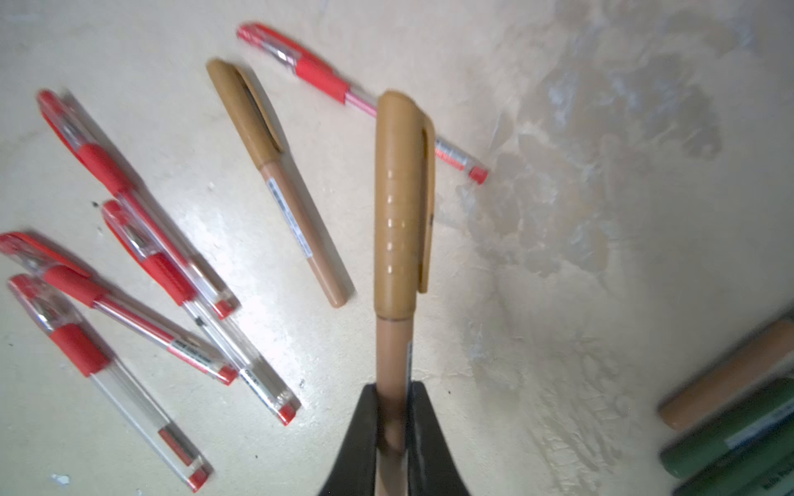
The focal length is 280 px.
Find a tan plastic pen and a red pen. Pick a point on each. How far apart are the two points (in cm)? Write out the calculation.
Tan plastic pen: at (230, 79), depth ≈ 14.5 cm
Red pen: at (254, 33), depth ≈ 14.9 cm
Offset across the image ≈ 2.8 cm
Depth offset = 14.9 − 14.5 = 0.4 cm
Distance = √(offset across the image² + depth offset²) = √(2.8² + 0.4²) = 2.8 cm
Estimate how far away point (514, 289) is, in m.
0.16
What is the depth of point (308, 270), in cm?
15.8
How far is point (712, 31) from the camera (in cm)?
15.1
